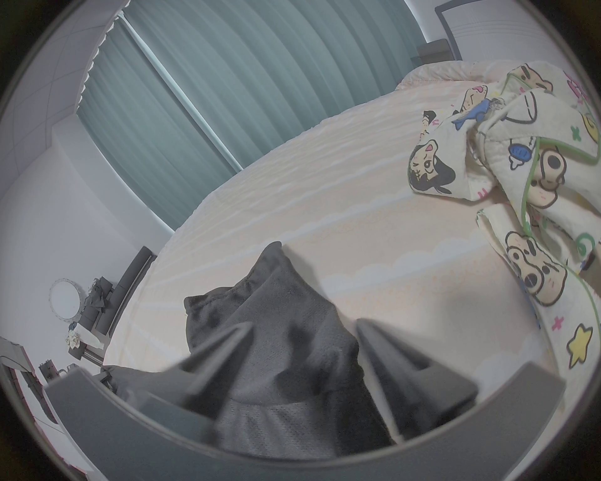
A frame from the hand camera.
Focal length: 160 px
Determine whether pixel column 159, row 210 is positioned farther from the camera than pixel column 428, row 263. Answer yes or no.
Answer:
Yes
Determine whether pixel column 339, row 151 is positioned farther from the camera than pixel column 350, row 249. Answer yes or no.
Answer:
Yes
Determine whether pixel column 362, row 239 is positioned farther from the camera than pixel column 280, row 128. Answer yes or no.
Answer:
No
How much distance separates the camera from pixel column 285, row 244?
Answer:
18.4 centimetres
